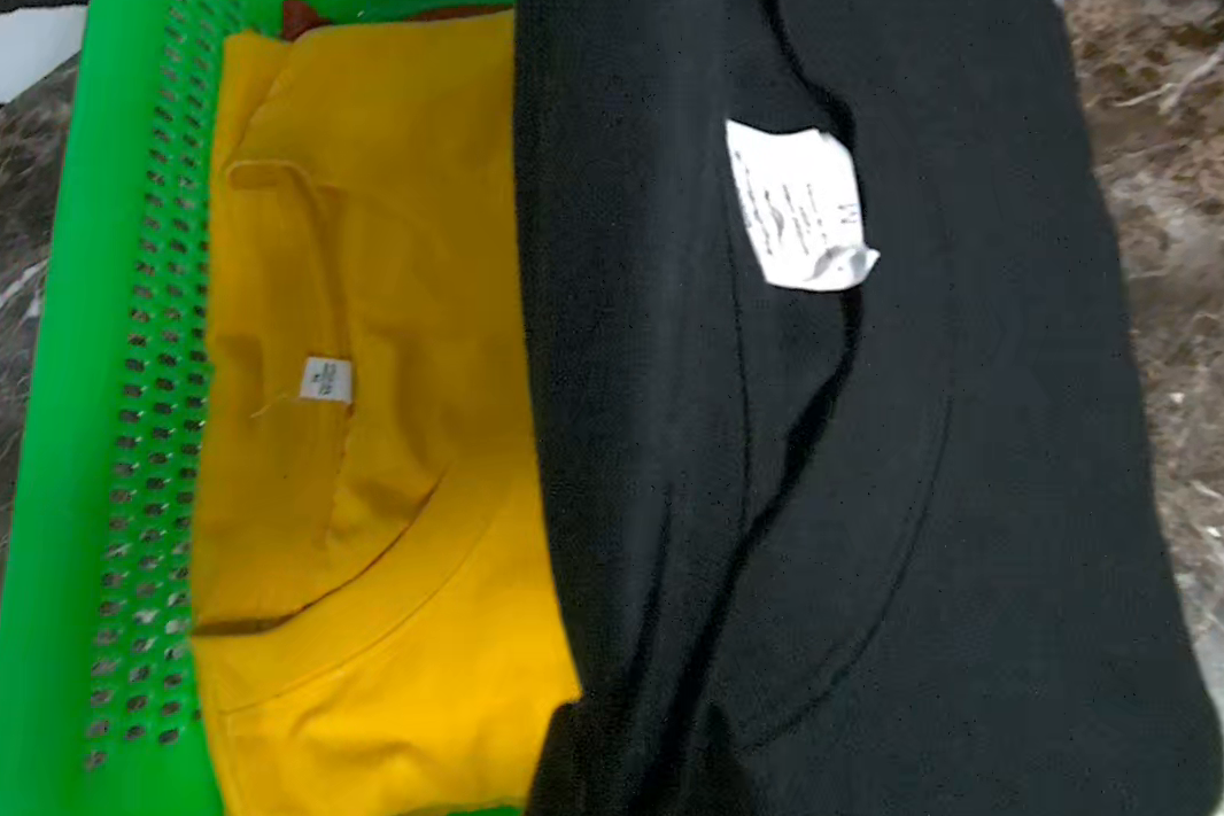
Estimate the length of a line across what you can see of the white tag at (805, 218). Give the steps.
True size ≈ 3.0 cm
Edges: (783, 136), (825, 291)
Apparent size = √((825 - 783)² + (291 - 136)²) = 161 px
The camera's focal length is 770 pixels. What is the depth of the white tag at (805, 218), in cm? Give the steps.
Depth = focal length × true size / apparent size = 770 × 3.0 / 161 = 14.3 cm
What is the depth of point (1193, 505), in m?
0.278
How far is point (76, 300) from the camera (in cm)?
22.8
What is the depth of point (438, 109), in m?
0.281
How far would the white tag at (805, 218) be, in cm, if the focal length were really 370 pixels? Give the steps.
Depth = focal length × true size / apparent size = 370 × 3.0 / 161 = 6.9 cm
